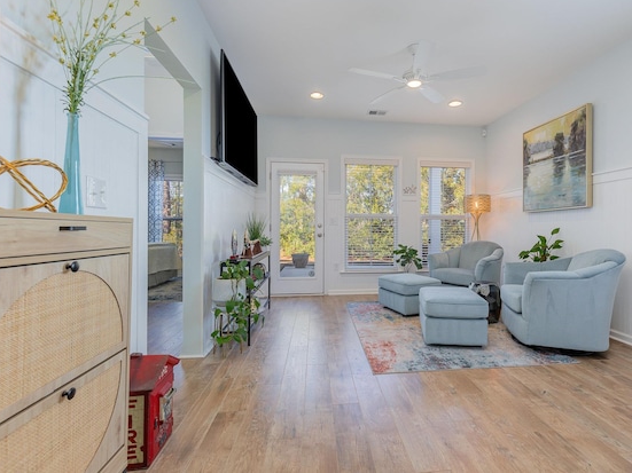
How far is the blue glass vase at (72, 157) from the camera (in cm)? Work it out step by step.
Opposite edges: (70, 112), (70, 214)
Actual size ≈ 32.2 cm
Size in pixels = 214 − 112 = 102 px
Focal length ≈ 340 px
Distance from the camera = focal length × actual size / size in pixels = 340 × 32.2 / 102 = 107.3 cm
